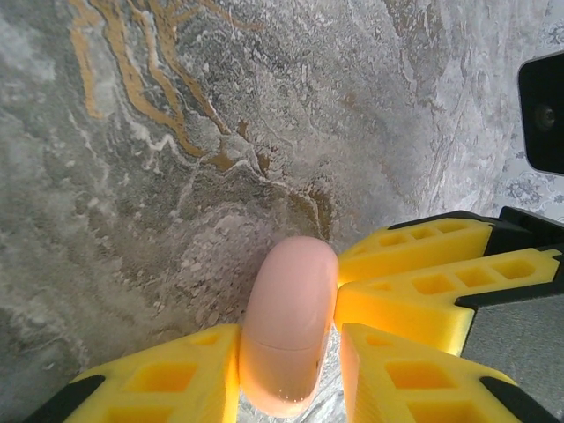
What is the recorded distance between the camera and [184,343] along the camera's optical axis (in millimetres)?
76

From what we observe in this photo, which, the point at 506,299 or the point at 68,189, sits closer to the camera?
the point at 68,189

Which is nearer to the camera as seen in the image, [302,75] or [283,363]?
[283,363]

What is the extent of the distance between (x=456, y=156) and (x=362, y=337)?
0.770ft

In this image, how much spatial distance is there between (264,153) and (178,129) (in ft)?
0.096

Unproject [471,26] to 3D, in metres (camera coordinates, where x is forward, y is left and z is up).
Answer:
(0.219, -0.119, 0.119)

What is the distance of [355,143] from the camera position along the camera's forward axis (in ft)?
0.452

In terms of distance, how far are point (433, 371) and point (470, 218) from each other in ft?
0.290

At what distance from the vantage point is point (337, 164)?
0.430ft

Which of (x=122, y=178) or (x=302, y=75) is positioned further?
(x=302, y=75)

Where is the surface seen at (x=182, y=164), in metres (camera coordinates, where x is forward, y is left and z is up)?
(0.078, 0.023, 0.011)

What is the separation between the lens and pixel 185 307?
3.53 inches

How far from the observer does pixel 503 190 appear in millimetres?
568

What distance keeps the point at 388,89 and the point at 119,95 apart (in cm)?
11.7

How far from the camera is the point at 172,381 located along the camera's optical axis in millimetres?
69

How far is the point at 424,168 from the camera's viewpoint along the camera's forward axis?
214mm

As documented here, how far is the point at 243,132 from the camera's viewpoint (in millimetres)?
90

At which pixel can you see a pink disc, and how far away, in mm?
(291, 326), 81 mm
